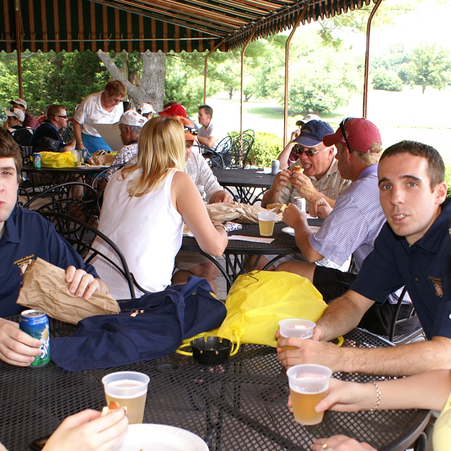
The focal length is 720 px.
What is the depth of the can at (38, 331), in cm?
166.3
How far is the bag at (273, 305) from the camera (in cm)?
192.7
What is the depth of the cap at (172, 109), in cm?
670.0
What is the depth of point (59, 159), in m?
6.369
